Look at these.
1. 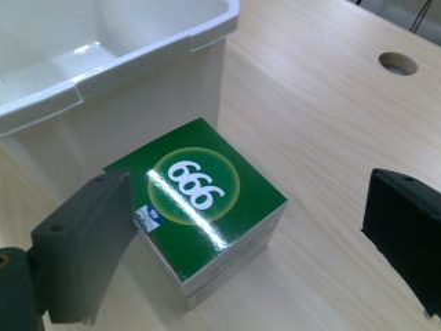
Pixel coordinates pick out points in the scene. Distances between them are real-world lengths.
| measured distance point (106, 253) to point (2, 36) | 34 centimetres |
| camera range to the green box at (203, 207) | 17 centimetres |
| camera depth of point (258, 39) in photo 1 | 40 centimetres |
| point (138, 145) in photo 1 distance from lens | 22 centimetres |
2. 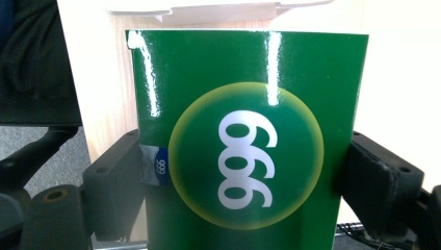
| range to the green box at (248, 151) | 8 centimetres |
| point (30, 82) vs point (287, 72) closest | Point (287, 72) |
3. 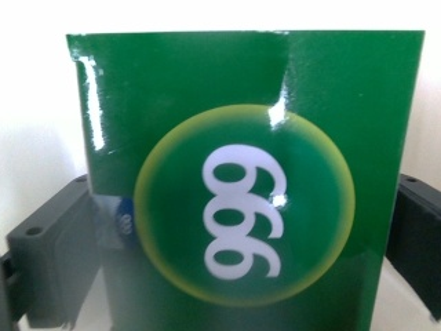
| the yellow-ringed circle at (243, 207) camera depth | 7 centimetres |
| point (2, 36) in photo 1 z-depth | 31 centimetres |
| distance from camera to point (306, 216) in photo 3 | 7 centimetres |
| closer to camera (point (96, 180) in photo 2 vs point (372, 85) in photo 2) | Point (96, 180) in photo 2 |
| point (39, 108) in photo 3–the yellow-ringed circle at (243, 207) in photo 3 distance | 13 centimetres |
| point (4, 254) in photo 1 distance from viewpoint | 6 centimetres |
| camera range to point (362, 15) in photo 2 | 27 centimetres |
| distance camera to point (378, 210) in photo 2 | 7 centimetres |
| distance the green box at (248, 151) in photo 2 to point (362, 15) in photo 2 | 29 centimetres |
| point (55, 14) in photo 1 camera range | 33 centimetres |
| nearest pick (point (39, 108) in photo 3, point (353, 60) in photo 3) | Point (353, 60) in photo 3 |
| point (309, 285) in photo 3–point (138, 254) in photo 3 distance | 4 centimetres |
